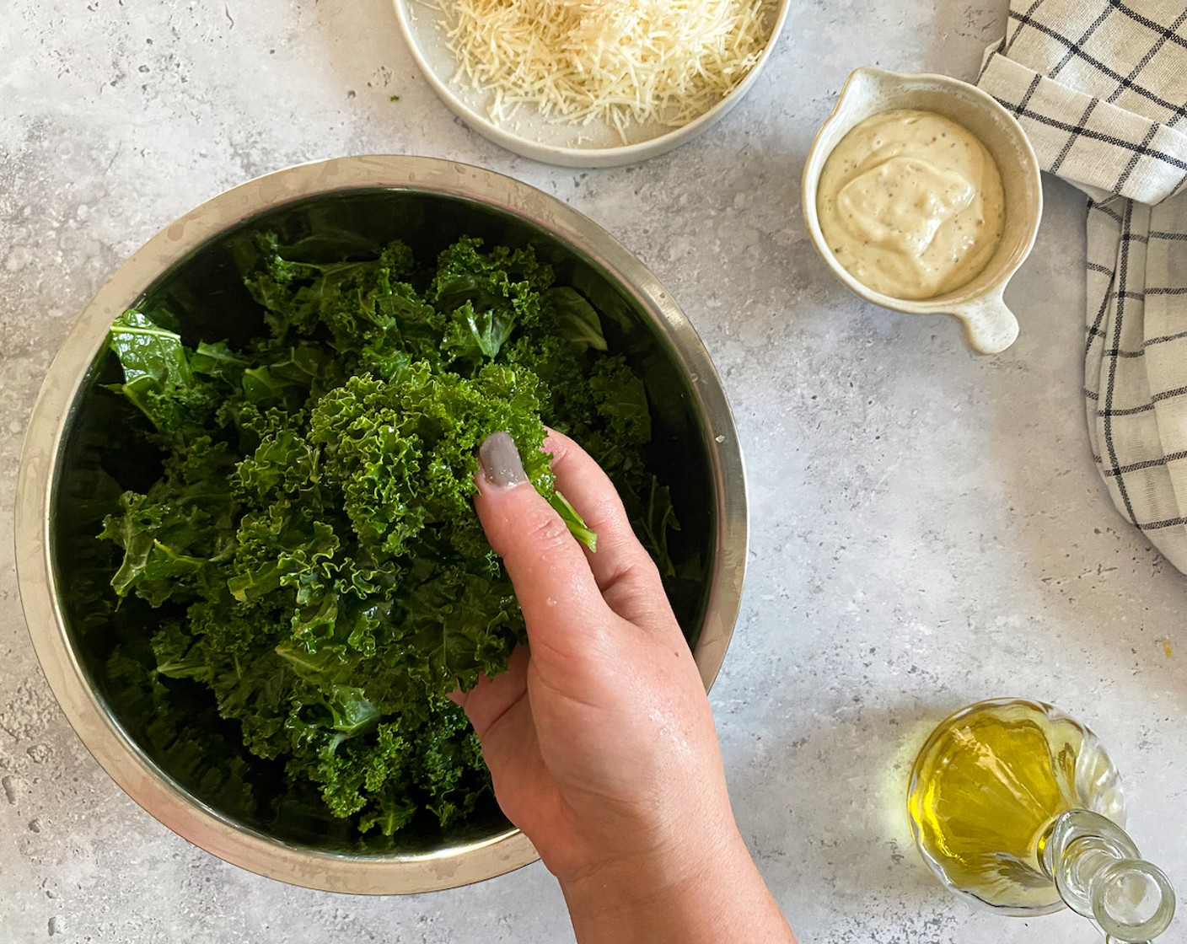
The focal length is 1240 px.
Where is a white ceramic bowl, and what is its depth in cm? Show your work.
Location: (1012, 168)
Edges: (881, 70), (1014, 339)
Span in the image = √((1014 − 881)² + (339 − 70)²) = 300 px
True span ≈ 11.9 cm
Depth = focal length × true span / span in the image = 1240 × 11.9 / 300 = 49.2 cm
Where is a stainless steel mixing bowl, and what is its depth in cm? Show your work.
Location: (229, 311)
Edges: (75, 721), (621, 246)
Span in the image = √((621 − 75)² + (721 − 246)²) = 724 px
True span ≈ 25.3 cm
Depth = focal length × true span / span in the image = 1240 × 25.3 / 724 = 43.3 cm
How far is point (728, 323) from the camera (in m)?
0.526
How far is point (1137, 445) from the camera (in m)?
0.524
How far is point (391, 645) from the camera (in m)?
0.389
